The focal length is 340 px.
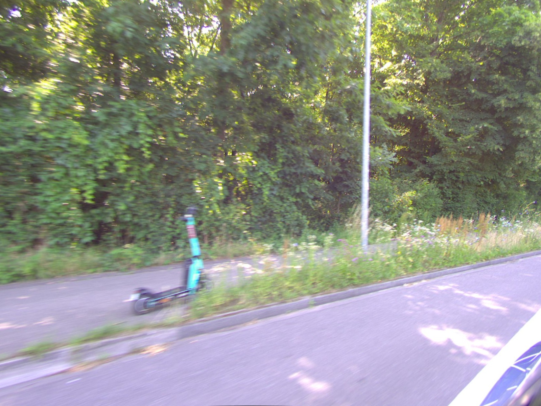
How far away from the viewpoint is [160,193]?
7697mm

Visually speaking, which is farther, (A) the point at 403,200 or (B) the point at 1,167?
(A) the point at 403,200

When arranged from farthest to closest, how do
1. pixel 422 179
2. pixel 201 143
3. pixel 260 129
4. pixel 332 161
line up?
pixel 422 179 > pixel 332 161 > pixel 260 129 > pixel 201 143

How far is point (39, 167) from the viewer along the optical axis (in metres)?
6.27

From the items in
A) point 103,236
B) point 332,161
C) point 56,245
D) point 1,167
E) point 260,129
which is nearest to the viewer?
point 1,167

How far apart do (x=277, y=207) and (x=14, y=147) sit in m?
6.56

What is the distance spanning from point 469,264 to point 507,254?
2.21m

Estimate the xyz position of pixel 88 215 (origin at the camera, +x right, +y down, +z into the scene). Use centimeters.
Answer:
(-395, 26, 705)

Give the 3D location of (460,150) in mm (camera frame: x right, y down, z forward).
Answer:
(8775, -2367, 16117)

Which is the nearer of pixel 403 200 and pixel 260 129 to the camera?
pixel 260 129

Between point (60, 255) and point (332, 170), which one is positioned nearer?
point (60, 255)

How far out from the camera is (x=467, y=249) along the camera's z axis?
8.23 m

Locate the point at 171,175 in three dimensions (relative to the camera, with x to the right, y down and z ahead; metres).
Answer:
(-2.56, -0.69, 8.53)

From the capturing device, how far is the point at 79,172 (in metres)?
6.46

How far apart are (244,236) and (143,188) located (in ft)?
9.78

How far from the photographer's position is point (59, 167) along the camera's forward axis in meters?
6.42

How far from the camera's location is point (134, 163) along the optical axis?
7339 mm

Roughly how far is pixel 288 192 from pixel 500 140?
38.1ft

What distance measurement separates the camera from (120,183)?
23.9 feet

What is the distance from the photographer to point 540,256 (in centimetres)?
958

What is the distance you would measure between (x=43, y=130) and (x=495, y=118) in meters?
17.9

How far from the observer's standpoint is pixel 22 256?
5935 millimetres

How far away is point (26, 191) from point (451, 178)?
1724 centimetres
